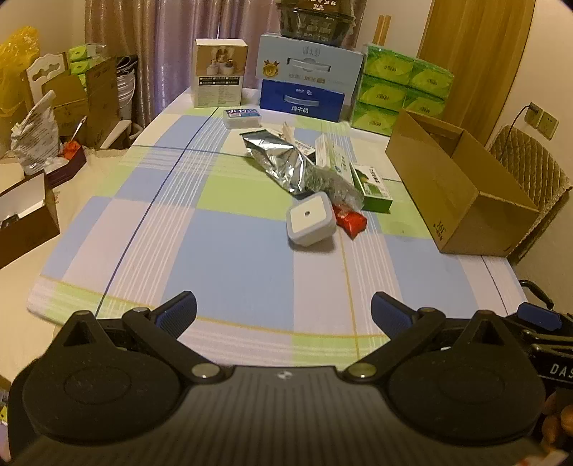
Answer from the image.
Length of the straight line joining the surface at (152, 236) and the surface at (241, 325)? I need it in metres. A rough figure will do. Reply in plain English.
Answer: A string stretched from the surface at (152, 236) to the surface at (241, 325) would measure 0.18 m.
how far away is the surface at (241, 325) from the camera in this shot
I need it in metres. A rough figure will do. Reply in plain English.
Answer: The camera sees the surface at (241, 325) at a depth of 0.27 m.
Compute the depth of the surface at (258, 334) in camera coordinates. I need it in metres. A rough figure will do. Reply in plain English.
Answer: From where the picture was taken, the surface at (258, 334) is about 0.27 m away.
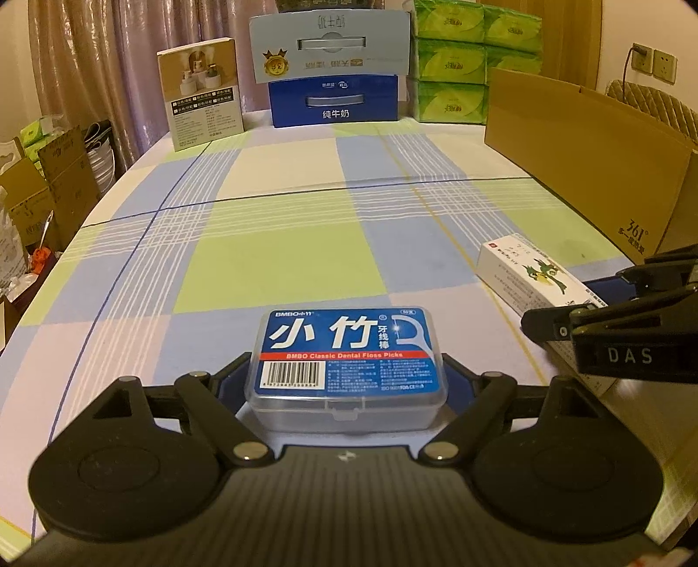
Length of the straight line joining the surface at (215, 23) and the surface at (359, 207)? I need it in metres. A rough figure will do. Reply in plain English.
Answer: A string stretched from the surface at (215, 23) to the surface at (359, 207) would measure 1.42 m.
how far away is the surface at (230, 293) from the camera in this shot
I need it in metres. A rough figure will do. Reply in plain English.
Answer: The camera sees the surface at (230, 293) at a depth of 0.22 m.
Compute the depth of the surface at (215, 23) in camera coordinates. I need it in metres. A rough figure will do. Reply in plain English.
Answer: From where the picture was taken, the surface at (215, 23) is about 1.03 m away.
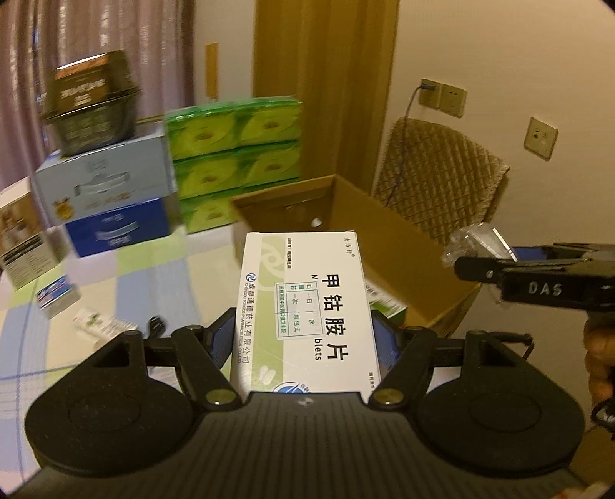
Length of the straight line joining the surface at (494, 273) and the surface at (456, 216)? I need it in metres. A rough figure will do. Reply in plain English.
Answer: A string stretched from the surface at (494, 273) to the surface at (456, 216) would measure 0.67 m.
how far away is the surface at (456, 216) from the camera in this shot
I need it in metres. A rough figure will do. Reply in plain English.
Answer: The camera sees the surface at (456, 216) at a depth of 0.75 m.
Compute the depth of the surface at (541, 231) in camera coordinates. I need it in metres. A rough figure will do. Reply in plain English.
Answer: From where the picture was taken, the surface at (541, 231) is about 0.59 m away.
